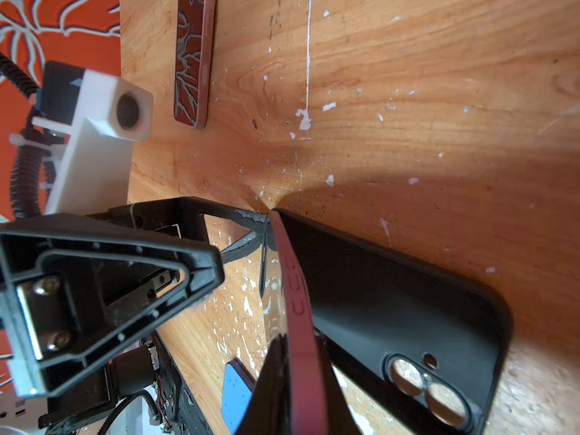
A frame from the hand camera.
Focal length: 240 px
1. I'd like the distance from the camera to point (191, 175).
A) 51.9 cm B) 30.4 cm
B)
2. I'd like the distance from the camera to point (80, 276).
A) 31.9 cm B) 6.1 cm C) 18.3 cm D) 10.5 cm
D)
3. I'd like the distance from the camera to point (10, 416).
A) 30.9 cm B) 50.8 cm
A)
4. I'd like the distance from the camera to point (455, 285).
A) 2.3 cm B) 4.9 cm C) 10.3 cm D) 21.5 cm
C)
